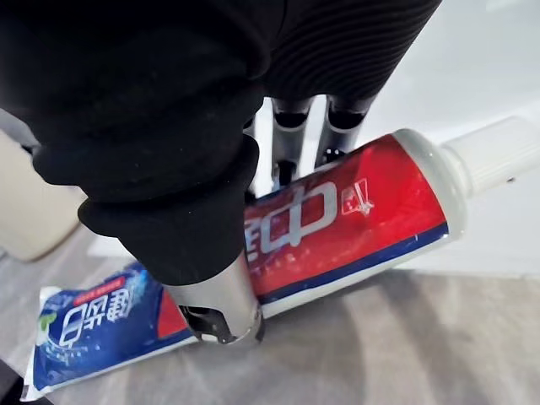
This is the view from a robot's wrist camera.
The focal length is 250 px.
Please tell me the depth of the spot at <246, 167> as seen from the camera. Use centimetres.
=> 6
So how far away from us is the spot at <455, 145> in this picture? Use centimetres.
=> 10
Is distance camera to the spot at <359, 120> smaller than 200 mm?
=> yes
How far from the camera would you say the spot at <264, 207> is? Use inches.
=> 4
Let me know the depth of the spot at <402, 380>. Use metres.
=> 0.10
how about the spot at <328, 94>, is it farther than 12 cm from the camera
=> no
